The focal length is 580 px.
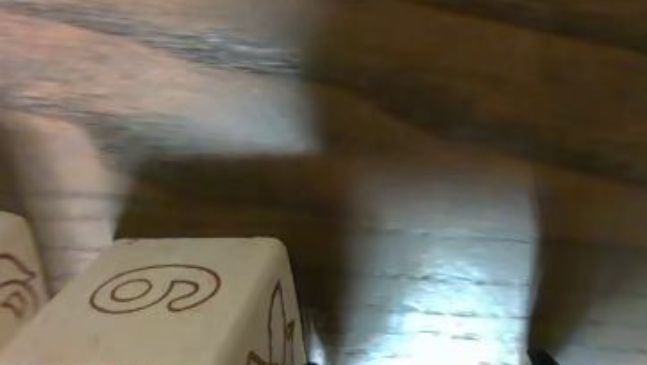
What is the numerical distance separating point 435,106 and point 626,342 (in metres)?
0.05

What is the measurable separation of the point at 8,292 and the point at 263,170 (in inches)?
1.78

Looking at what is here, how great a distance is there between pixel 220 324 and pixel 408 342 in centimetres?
3.5

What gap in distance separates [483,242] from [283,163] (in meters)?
0.03

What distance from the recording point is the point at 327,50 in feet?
0.26

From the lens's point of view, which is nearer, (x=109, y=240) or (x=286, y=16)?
(x=286, y=16)

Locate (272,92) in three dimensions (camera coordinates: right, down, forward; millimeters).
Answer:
(-7, -13, 83)

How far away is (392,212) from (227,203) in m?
0.03

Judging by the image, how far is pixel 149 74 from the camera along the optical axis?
0.09 meters

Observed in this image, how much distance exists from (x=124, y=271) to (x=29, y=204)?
23 mm

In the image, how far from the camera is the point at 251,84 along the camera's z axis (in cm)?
8.4

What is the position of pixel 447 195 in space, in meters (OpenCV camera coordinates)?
(0.019, 0.002, 0.084)

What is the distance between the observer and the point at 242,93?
0.08m

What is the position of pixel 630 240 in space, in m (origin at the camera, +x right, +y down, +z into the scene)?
(0.046, 0.009, 0.081)

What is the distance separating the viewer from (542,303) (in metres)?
0.09

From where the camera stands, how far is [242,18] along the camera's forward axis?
0.08 m

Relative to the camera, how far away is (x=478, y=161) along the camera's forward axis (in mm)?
81

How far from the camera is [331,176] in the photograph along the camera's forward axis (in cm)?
8.7

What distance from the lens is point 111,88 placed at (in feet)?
0.29
